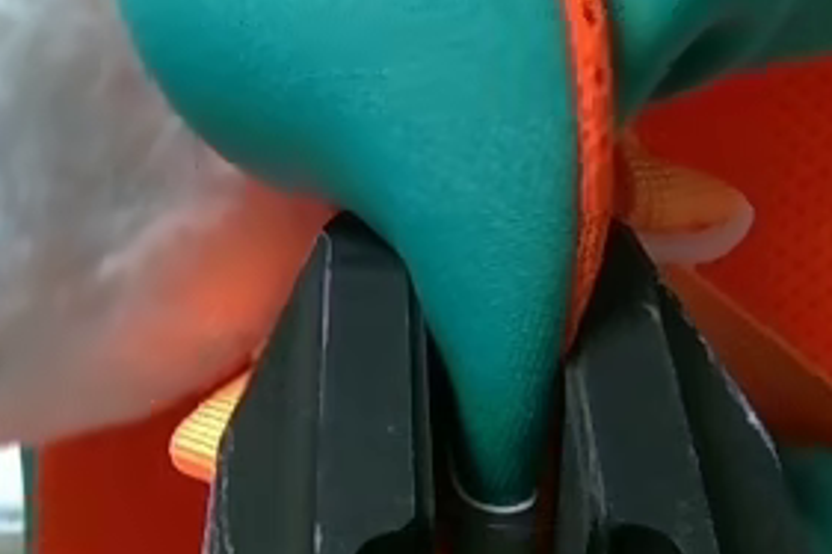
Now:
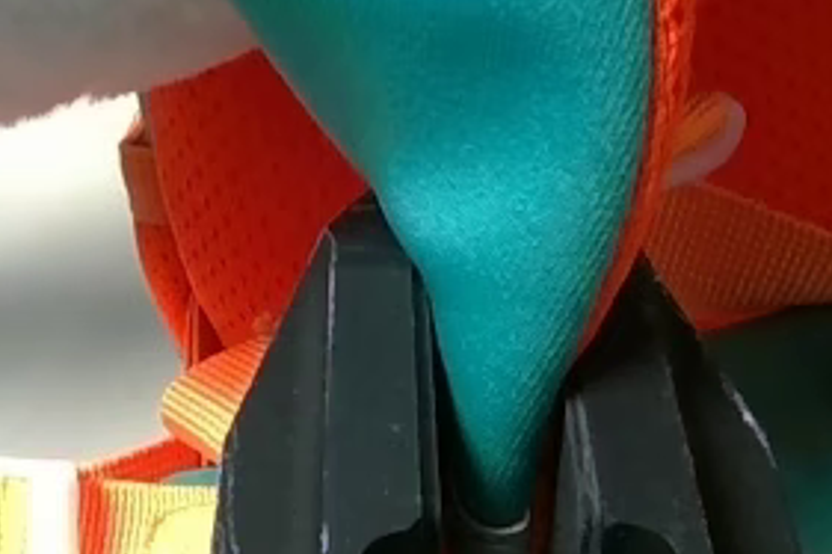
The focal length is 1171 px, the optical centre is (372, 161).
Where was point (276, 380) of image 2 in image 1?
on the gripper
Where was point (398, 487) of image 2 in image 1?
on the gripper
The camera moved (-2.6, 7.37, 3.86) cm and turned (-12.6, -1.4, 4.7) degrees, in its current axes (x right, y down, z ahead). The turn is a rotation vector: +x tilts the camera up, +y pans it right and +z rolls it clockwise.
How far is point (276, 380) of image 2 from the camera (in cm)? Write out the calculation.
In image 1: it moves with the camera, so can't triangulate
Estimated depth ≈ 9.3 cm
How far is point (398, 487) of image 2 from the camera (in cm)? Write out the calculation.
In image 1: it moves with the camera, so can't triangulate
Estimated depth ≈ 8.0 cm
